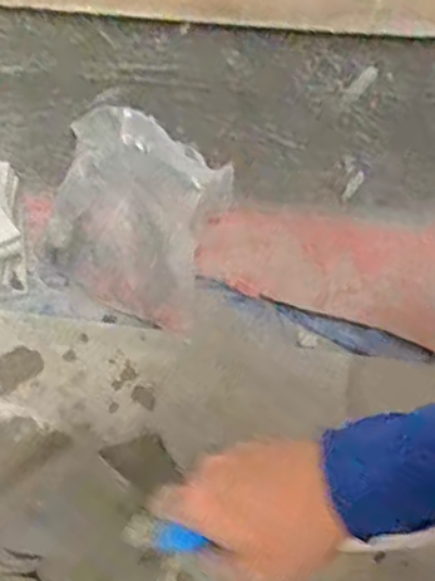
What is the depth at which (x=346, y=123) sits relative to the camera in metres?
0.871

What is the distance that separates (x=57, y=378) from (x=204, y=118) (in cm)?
33.6

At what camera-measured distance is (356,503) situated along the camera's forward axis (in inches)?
14.90

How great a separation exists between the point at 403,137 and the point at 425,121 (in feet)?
0.097

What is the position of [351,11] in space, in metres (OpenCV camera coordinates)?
(0.125, -0.265, 0.738)

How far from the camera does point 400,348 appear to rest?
87.5cm

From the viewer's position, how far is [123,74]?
30.78 inches

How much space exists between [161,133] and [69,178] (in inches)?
4.70

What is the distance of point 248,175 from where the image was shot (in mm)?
910

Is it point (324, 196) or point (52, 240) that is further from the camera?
point (324, 196)

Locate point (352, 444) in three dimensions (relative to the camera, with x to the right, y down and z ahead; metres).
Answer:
(0.071, 0.083, 0.394)

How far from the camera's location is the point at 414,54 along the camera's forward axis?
796 millimetres

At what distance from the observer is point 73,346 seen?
772mm

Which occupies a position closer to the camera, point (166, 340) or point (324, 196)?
point (166, 340)

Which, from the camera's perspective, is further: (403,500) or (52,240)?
(52,240)

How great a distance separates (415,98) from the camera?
0.848m

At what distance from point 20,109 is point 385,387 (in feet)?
1.673

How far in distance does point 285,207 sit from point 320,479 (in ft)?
1.986

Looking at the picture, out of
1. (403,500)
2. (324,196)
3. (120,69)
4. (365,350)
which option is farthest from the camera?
(324,196)

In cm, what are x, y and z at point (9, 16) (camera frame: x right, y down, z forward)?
(-20.5, -26.6, 71.2)

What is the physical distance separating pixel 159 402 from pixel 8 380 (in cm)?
16.0

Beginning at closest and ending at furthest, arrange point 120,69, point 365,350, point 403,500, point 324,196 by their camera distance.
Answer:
point 403,500 < point 120,69 < point 365,350 < point 324,196

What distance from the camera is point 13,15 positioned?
0.710 m
